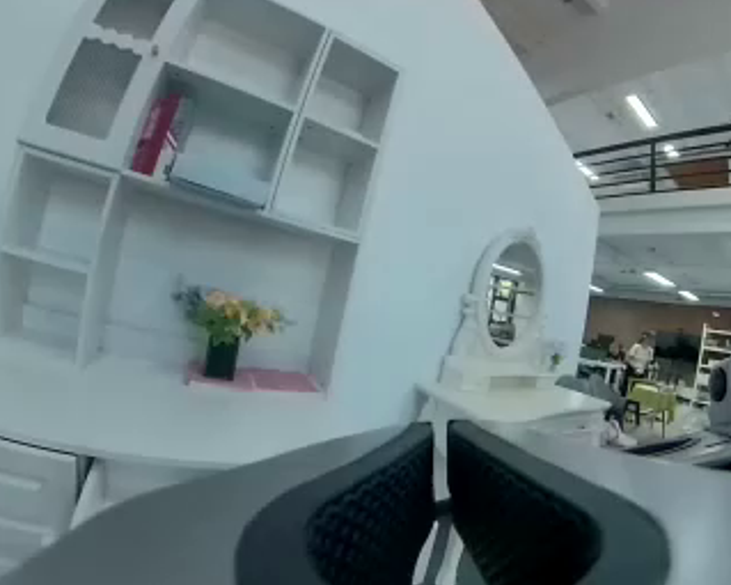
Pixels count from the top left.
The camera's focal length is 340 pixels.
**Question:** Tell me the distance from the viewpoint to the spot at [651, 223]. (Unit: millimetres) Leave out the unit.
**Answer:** 3297

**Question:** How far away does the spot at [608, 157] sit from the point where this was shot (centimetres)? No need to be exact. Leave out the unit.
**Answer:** 399

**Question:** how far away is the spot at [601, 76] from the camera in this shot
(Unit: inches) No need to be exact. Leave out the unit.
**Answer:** 159

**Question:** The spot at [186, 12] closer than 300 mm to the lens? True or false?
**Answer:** false

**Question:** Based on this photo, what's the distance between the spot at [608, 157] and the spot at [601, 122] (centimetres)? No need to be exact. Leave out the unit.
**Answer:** 114

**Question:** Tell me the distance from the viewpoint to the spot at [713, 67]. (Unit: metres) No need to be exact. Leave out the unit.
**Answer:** 2.88

